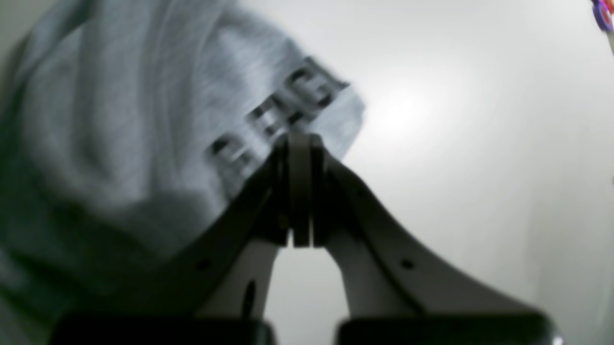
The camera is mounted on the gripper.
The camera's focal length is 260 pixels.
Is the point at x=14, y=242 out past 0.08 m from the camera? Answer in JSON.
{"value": true}
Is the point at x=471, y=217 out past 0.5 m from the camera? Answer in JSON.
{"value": false}
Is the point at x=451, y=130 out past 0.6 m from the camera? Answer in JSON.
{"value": false}
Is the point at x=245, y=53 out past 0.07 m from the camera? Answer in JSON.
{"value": true}
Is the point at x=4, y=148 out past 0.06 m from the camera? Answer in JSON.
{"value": true}
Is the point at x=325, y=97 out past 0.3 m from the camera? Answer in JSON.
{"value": false}
